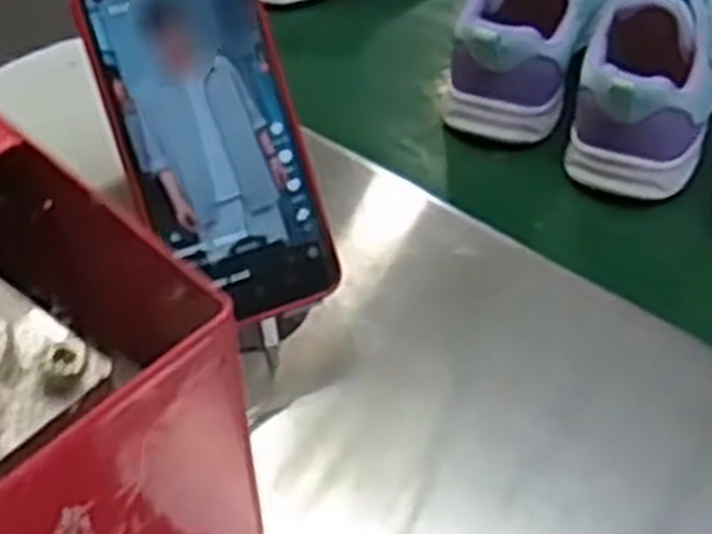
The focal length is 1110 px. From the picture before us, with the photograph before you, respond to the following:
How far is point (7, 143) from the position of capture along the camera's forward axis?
7.61 inches

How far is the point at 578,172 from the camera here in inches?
24.69

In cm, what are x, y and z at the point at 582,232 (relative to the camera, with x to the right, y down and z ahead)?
(12.7, -1.9, 60.9)

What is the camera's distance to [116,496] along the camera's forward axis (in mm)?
171

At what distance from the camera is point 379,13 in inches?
31.43

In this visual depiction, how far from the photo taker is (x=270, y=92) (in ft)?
1.61

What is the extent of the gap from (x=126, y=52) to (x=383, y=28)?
0.36 m

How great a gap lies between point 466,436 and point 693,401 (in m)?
0.11

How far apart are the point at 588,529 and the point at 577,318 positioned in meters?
0.10

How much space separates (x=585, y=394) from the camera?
1.681ft

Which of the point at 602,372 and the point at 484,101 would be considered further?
the point at 484,101

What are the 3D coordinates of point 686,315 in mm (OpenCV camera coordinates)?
(173, 25, 569)

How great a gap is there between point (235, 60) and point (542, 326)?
19.4 centimetres

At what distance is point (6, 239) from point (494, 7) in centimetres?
50.8

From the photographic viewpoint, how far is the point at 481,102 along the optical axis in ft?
2.08

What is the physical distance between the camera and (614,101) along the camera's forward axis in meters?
0.57

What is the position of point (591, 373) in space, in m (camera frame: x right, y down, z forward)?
(0.111, 0.050, 0.518)

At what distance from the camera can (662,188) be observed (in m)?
0.61

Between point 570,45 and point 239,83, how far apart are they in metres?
0.25
